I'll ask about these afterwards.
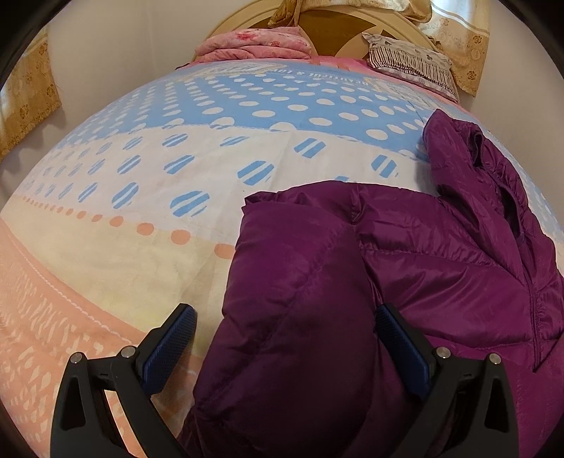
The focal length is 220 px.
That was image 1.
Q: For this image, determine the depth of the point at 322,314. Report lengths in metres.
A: 0.076 meters
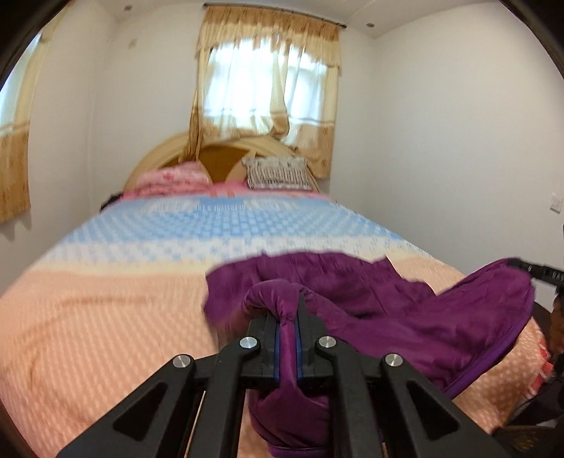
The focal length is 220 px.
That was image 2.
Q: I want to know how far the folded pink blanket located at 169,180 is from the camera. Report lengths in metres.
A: 1.329 meters
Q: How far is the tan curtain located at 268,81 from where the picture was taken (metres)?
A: 1.589 meters
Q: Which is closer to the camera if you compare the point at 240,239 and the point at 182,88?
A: the point at 240,239
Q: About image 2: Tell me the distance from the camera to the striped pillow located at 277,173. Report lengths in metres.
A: 1.779 meters
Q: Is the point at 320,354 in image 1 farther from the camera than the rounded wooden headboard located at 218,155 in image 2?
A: no
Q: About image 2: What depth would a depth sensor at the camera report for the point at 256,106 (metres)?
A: 1.660 meters
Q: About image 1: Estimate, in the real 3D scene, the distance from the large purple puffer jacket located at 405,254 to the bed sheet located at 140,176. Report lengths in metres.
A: 0.218 meters
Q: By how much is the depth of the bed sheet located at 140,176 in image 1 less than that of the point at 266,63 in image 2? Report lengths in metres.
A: 1.346 meters
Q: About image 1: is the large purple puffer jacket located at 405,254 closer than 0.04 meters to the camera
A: no
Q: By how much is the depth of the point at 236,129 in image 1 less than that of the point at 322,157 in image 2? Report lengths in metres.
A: 1.829 meters
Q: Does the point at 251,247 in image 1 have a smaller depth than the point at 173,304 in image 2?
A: yes
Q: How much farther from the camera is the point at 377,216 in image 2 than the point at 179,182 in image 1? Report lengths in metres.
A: 1.930 meters
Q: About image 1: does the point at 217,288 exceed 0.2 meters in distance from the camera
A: no
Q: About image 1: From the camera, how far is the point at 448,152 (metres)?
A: 0.143 meters
